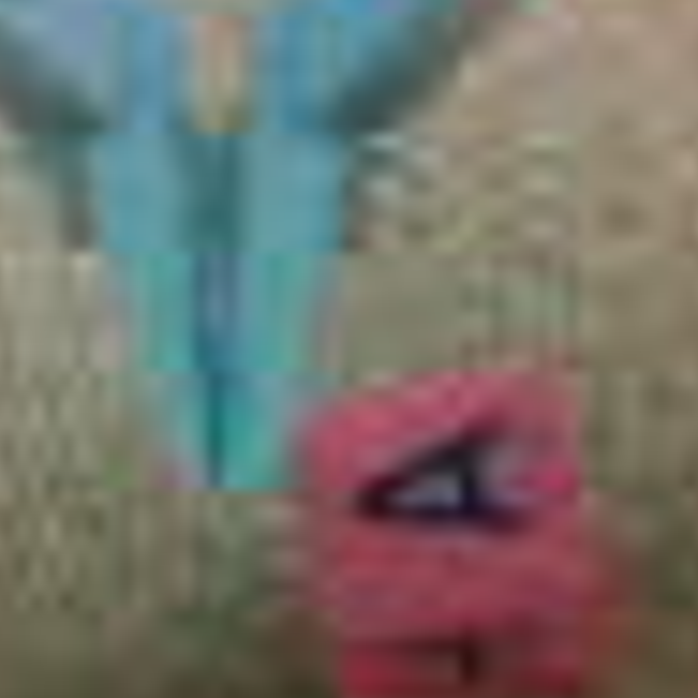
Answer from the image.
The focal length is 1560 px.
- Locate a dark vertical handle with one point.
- I don't see a dark vertical handle.
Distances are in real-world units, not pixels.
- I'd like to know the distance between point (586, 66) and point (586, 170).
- 2.2 cm
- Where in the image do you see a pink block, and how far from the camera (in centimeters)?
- (438, 556), 19.0 cm
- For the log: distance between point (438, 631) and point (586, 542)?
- 2.1 cm
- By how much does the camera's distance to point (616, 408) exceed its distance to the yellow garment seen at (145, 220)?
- This image doesn't seem to have a yellow garment in it.
